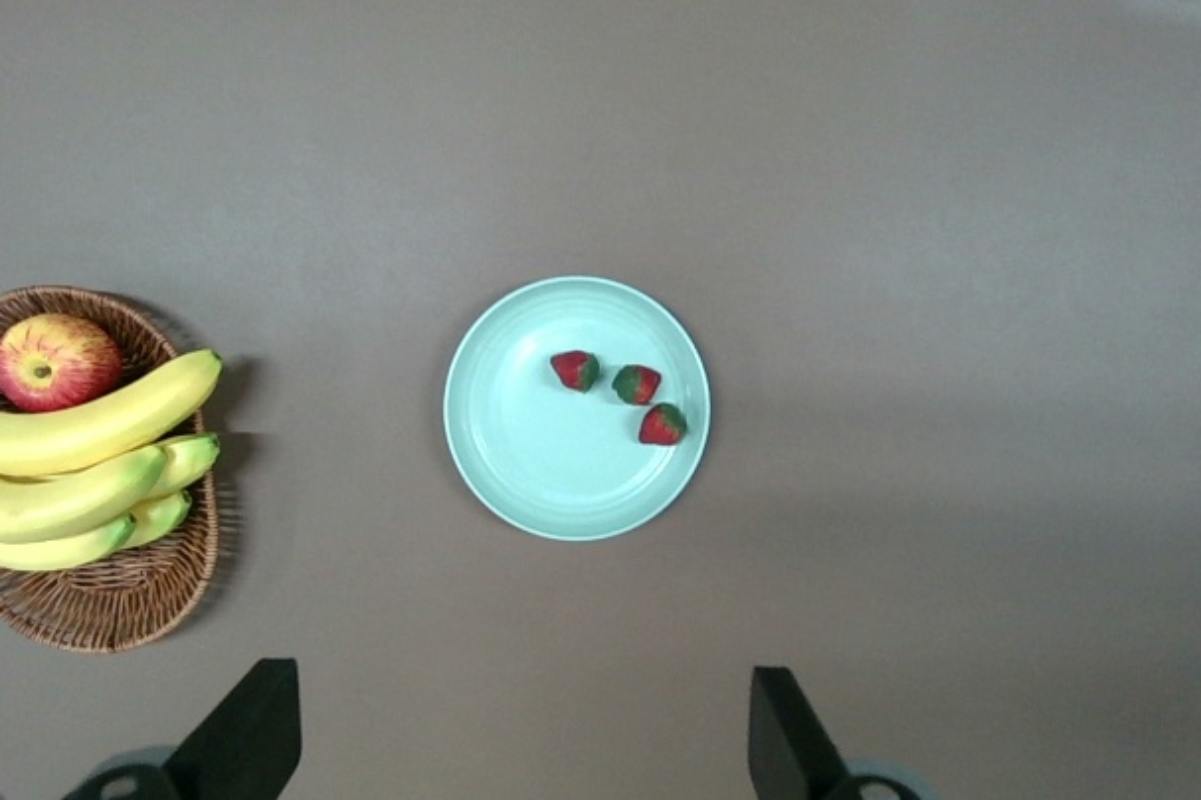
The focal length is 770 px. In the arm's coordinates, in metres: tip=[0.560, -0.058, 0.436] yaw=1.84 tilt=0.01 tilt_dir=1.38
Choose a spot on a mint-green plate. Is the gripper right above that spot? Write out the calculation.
Mint-green plate: pixel (556, 460)
Where the gripper would land: (554, 448)
Offset right in the picture ≈ 0.002 m
Offset up in the picture ≈ -0.010 m
Picture right, in the arm's axes = (cos(yaw), sin(yaw)) = (cos(1.84), sin(1.84)) = (-0.266, 0.964)
Picture up, in the arm's axes = (-sin(yaw), cos(yaw)) = (-0.964, -0.266)
Move = offset right × picture right + offset up × picture up = 0.002 × (-0.266, 0.964) + (-0.010) × (-0.964, -0.266) = (0.009, 0.005) m
Goal = tip + move = (0.560, -0.058) + (0.009, 0.005) = (0.569, -0.053) m
Length of the move = √(0.009² + 0.005²) = 0.010 m
Lined up (within 0.02 m)? 0.010 < 0.02, so yes
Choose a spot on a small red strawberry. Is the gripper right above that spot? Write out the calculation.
Small red strawberry: pixel (574, 367)
Where the gripper would land: (554, 448)
Offset right in the picture ≈ 0.017 m
Offset up in the picture ≈ 0.063 m
Picture right, in the arm's axes = (cos(yaw), sin(yaw)) = (cos(1.84), sin(1.84)) = (-0.266, 0.964)
Picture up, in the arm's axes = (-sin(yaw), cos(yaw)) = (-0.964, -0.266)
Move = offset right × picture right + offset up × picture up = 0.017 × (-0.266, 0.964) + 0.063 × (-0.964, -0.266) = (-0.065, 0.000) m
Goal = tip + move = (0.560, -0.058) + (-0.065, 0.000) = (0.495, -0.058) m
Length of the move = √((-0.065)² + 0.000²) = 0.065 m
Lined up (within 0.02 m)? 0.065 ≥ 0.02, so no
